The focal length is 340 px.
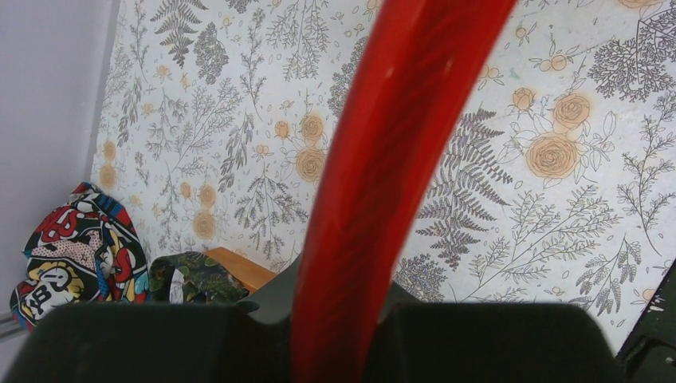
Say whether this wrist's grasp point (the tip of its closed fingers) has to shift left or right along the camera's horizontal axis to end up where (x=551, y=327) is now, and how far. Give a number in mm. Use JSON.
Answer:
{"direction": "right", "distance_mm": 23}

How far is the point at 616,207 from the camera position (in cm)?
28.6

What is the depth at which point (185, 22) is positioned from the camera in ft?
1.46

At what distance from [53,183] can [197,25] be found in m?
0.34

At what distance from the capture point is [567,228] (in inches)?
11.82

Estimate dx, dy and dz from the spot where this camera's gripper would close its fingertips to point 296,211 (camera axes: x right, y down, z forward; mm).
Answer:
(-49, 0, 255)

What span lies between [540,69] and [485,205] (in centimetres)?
12.8

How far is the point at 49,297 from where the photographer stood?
1.538 feet

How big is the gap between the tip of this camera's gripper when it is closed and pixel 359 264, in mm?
91

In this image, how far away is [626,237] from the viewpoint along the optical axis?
0.28 meters

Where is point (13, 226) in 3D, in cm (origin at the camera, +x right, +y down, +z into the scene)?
(-48.3, 4.6, 50.2)

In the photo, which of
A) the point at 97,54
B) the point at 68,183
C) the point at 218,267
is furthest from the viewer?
the point at 68,183

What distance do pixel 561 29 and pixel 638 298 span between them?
237 millimetres

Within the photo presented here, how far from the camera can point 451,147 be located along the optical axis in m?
0.33

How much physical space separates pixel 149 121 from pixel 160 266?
211 millimetres

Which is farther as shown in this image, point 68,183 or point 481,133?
point 68,183

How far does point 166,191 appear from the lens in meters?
0.48

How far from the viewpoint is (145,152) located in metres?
0.49

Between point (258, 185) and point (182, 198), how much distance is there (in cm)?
12.8

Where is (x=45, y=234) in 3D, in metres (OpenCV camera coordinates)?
(-0.425, 0.056, 0.488)

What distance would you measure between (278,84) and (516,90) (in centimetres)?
25.1

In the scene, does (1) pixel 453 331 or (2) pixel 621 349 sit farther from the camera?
(2) pixel 621 349

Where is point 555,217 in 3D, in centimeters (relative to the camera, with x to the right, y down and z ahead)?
(19.3, 2.0, 30.4)

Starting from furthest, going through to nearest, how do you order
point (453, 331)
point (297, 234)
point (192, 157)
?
point (192, 157) → point (297, 234) → point (453, 331)

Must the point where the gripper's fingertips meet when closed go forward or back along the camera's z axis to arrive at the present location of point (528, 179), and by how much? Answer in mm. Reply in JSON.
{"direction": "forward", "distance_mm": 160}

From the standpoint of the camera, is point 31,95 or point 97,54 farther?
point 97,54

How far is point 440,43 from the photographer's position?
0.05m
